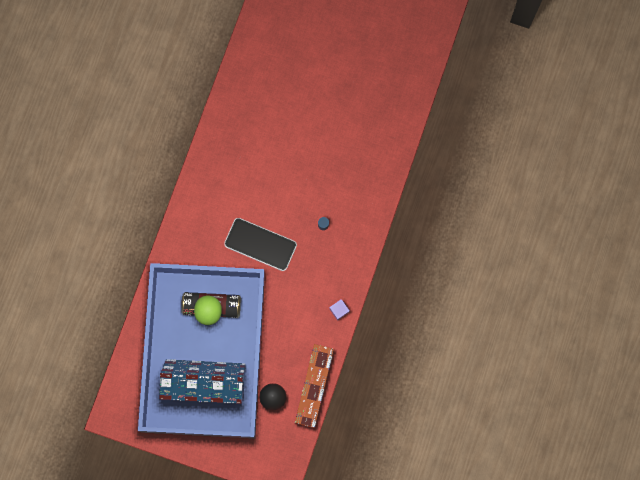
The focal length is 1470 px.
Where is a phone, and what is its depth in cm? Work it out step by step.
Position in the image: (260, 244)
Opposite edges: (229, 231), (291, 257)
Size in pixels = sqrt((291 - 229)^2 + (257 - 231)^2) = 67 px
Physical size ≈ 15.9 cm
Distance = focal length * physical size / size in pixels = 1470 * 15.9 / 67 = 348.9 cm
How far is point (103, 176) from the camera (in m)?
4.174
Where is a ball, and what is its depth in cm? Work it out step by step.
Position in the image: (272, 397)
Opposite edges: (263, 387), (282, 406)
Size in pixels = sqrt((282 - 263)^2 + (406 - 387)^2) = 27 px
Physical size ≈ 6.1 cm
Distance = focal length * physical size / size in pixels = 1470 * 6.1 / 27 = 332.1 cm
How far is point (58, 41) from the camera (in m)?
4.246
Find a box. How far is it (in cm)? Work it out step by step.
Position in the image: (314, 386)
Opposite edges: (304, 425), (324, 346)
Size in pixels = sqrt((324 - 304)^2 + (425 - 346)^2) = 81 px
Physical size ≈ 18.6 cm
Distance = focal length * physical size / size in pixels = 1470 * 18.6 / 81 = 337.6 cm
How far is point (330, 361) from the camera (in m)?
3.358
